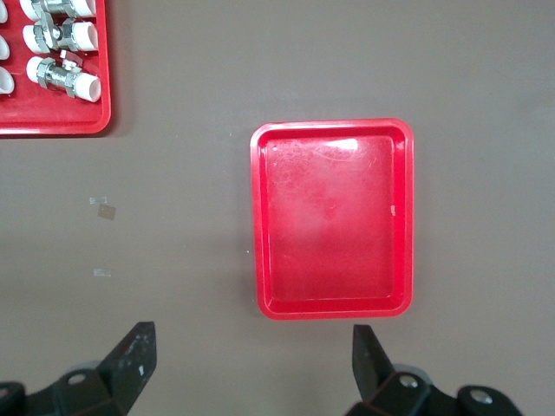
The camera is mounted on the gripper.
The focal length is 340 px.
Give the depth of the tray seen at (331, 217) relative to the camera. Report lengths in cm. 58.4 centimetres.
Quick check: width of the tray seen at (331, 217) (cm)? 26.8 centimetres.
